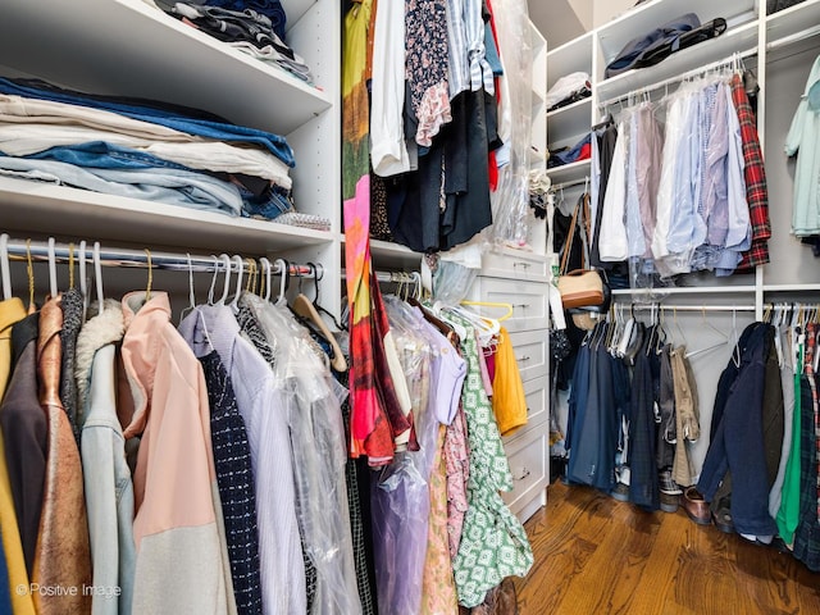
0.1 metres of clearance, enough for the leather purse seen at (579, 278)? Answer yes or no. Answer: No.
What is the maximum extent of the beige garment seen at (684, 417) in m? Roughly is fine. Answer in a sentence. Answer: The longest visible dimension of the beige garment seen at (684, 417) is 0.6 metres.
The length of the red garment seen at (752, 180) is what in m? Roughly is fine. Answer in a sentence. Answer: The actual length of the red garment seen at (752, 180) is close to 0.7 metres.
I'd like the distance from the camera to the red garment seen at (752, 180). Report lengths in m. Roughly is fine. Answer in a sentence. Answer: As far as I can tell, the red garment seen at (752, 180) is 1.6 metres from the camera.
